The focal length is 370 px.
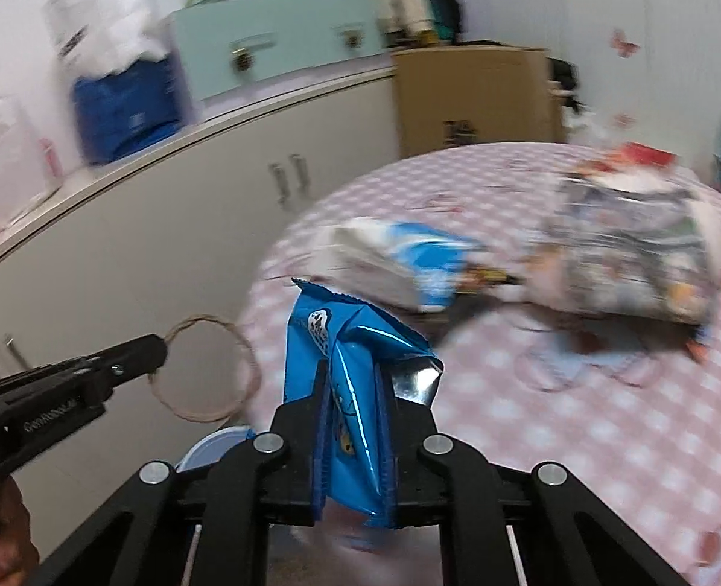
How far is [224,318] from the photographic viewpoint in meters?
0.842

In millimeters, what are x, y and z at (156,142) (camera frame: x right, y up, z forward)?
(-458, 336, 696)

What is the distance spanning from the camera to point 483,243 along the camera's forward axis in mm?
282

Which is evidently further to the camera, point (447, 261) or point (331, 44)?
point (331, 44)

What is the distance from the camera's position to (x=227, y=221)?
0.775m

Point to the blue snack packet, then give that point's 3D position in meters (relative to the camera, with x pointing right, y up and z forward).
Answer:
[352, 367], at (-0.003, -0.023, 0.113)

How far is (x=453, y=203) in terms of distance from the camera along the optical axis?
345mm

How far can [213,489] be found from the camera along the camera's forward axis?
62 mm

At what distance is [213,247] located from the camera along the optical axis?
0.764 meters

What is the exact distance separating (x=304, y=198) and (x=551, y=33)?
4.282ft

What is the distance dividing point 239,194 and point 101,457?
27.29 inches

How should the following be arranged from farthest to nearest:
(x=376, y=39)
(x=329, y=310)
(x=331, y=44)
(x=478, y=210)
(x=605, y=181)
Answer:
(x=376, y=39) → (x=331, y=44) → (x=478, y=210) → (x=605, y=181) → (x=329, y=310)

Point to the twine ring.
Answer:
(207, 370)

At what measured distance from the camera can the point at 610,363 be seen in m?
0.170

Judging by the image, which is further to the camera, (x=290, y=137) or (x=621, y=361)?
(x=290, y=137)

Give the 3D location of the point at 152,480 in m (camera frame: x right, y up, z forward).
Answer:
(-0.044, -0.040, 0.063)

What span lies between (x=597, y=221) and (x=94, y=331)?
2.531 ft

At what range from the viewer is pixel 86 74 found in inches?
21.56

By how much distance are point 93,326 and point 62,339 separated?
2.83 inches
